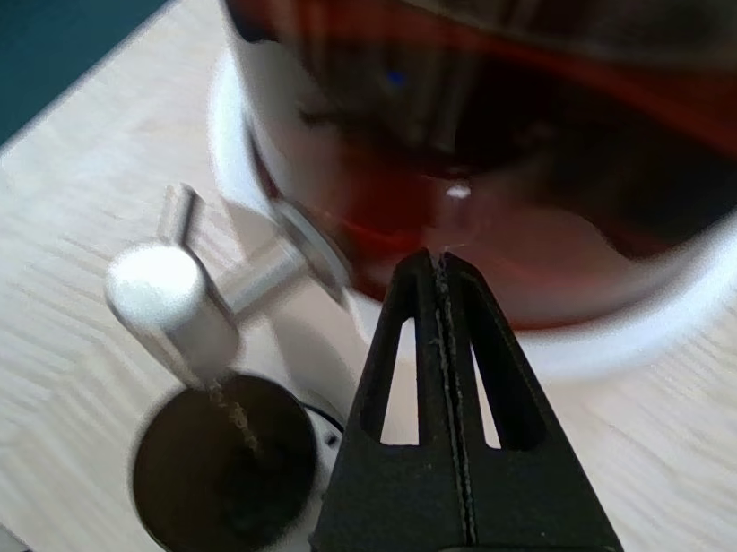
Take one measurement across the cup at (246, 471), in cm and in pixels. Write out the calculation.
Actual size ~ 7.5 cm
Edge pixels: (133, 457), (315, 480)
Size in pixels = sqrt((315 - 133)**2 + (480 - 457)**2) = 183 px
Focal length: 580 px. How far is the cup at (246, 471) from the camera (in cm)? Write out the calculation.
Distance from the camera = focal length * actual size / size in pixels = 580 * 7.5 / 183 = 23.8 cm
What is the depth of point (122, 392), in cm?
40.0
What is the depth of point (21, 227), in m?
0.451
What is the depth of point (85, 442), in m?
0.385
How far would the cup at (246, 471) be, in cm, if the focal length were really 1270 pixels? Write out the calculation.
Distance from the camera = focal length * actual size / size in pixels = 1270 * 7.5 / 183 = 52.0 cm
